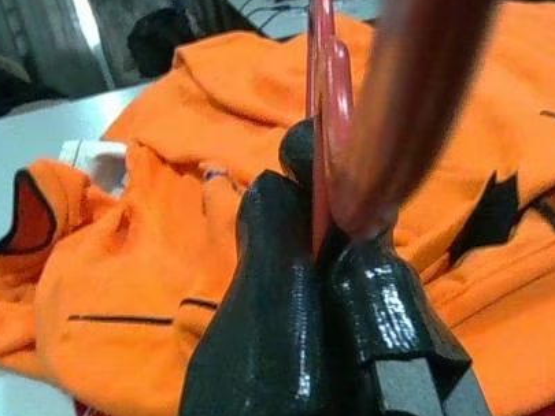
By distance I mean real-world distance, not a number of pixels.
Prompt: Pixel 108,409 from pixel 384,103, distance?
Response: approx. 15.6 centimeters

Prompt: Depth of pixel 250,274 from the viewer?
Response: approx. 7.2 centimeters

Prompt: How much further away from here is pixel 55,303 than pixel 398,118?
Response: approx. 17.0 centimeters

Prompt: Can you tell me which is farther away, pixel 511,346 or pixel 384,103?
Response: pixel 511,346

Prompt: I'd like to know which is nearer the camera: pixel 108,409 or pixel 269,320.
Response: pixel 269,320

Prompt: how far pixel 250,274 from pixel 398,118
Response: approx. 2.7 centimeters

